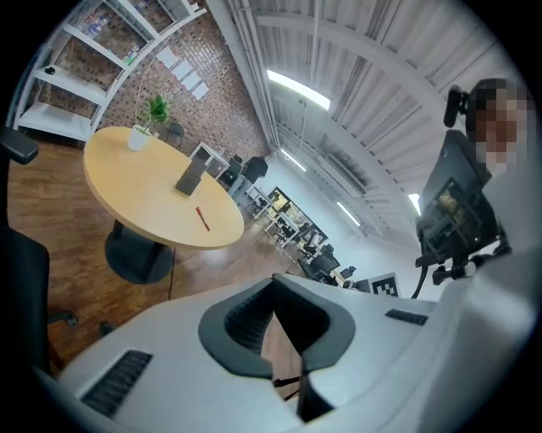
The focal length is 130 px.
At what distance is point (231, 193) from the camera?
276.5 cm

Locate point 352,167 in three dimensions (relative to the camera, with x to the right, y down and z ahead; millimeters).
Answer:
(1974, -1157, 2726)

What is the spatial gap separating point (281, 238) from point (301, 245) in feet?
4.264

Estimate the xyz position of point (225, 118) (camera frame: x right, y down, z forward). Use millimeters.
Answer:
(-1032, -2144, 2353)

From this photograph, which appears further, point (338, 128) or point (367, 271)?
point (367, 271)

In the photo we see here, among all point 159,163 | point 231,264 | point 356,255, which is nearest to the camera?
point 159,163

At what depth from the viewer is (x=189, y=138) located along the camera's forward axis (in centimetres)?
205.4

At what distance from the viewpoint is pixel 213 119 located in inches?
84.65

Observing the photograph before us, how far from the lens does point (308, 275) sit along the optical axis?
205.5 cm

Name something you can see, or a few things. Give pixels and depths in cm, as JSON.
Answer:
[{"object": "holder", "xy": [190, 176], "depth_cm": 50.6}, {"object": "marker", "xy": [201, 216], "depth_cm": 49.6}]

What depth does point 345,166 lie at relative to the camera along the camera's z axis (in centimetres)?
290.1

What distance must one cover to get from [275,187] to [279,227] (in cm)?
151.5

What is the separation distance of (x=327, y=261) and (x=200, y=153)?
11.912ft

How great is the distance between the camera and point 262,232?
3515 millimetres

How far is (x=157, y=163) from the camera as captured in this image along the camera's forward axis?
1.608 feet

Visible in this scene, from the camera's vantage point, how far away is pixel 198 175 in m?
0.558

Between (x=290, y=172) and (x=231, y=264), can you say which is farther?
(x=290, y=172)

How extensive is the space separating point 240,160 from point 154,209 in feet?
11.269
